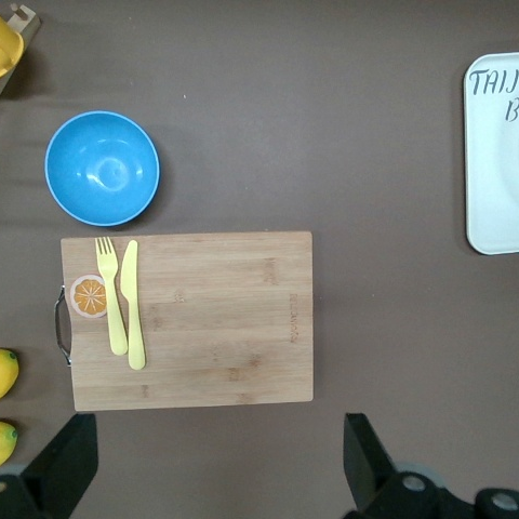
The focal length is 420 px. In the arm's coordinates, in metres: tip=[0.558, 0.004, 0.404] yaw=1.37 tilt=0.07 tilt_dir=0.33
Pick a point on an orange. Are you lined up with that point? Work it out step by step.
Orange: at (89, 303)
Spot straight below the gripper: (229, 267)
Gap right in the picture ≈ -0.184 m
Gap up in the picture ≈ -0.043 m
Picture right, in the arm's axes = (cos(yaw), sin(yaw)) = (cos(1.37), sin(1.37)) = (0.199, 0.980)
Picture up, in the arm's axes = (-sin(yaw), cos(yaw)) = (-0.980, 0.199)
Move = gap right · picture right + gap up · picture up = -0.184 · (0.199, 0.980) + (-0.043) · (-0.980, 0.199) = (0.006, -0.189) m
New position = tip + move = (0.558, 0.004) + (0.006, -0.189) = (0.564, -0.185) m
Length of the move = √(0.006² + (-0.189)²) = 0.189 m
Lined up (within 0.02 m)? 0.189 ≥ 0.02, so no
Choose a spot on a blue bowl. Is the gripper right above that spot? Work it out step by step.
Blue bowl: at (101, 159)
Spot straight below the gripper: (229, 267)
Gap right in the picture ≈ -0.159 m
Gap up in the picture ≈ 0.141 m
Picture right, in the arm's axes = (cos(yaw), sin(yaw)) = (cos(1.37), sin(1.37)) = (0.199, 0.980)
Picture up, in the arm's axes = (-sin(yaw), cos(yaw)) = (-0.980, 0.199)
Move = gap right · picture right + gap up · picture up = -0.159 · (0.199, 0.980) + 0.141 · (-0.980, 0.199) = (-0.170, -0.128) m
New position = tip + move = (0.558, 0.004) + (-0.170, -0.128) = (0.388, -0.124) m
Length of the move = √((-0.170)² + (-0.128)²) = 0.213 m
Lined up (within 0.02 m)? 0.213 ≥ 0.02, so no
